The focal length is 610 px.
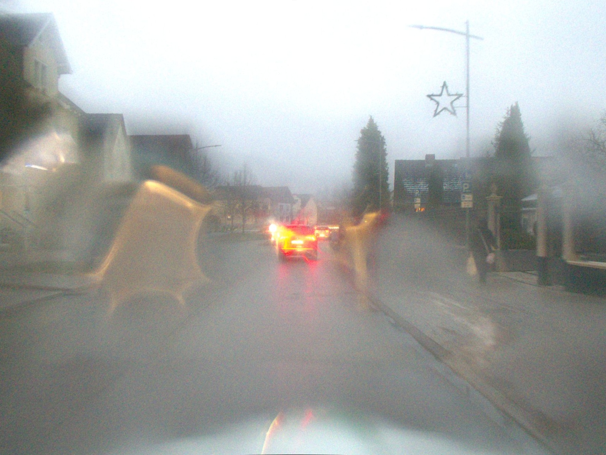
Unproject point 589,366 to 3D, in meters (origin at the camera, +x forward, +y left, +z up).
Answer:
(6.44, -2.99, -1.37)

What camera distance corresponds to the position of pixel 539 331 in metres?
8.52

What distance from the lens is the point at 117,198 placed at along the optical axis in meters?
49.9

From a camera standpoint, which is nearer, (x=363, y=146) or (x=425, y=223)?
(x=425, y=223)

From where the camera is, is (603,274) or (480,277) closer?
(603,274)

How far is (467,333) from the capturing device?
28.5 ft

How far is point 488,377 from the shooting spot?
634 cm

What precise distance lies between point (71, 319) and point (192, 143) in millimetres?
39061

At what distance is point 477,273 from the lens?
661 inches

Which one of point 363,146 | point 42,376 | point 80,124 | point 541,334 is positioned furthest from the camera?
point 363,146

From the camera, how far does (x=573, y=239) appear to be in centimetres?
1407

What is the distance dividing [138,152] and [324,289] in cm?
5270

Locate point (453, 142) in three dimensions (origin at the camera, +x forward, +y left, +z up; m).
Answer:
(21.86, -5.38, 2.89)

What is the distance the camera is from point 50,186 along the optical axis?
3746 cm

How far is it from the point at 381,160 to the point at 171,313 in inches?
1994

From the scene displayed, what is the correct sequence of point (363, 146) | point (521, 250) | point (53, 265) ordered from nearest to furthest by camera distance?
point (521, 250) < point (53, 265) < point (363, 146)

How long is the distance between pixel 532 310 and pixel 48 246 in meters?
28.7

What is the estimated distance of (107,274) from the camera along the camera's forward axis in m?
20.3

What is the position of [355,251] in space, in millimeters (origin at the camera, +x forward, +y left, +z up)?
(26562, -2290, -1006)

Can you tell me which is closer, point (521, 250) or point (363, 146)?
point (521, 250)

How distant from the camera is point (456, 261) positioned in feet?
80.3

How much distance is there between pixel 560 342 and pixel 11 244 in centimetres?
2896

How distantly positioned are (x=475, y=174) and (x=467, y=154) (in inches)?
28.6
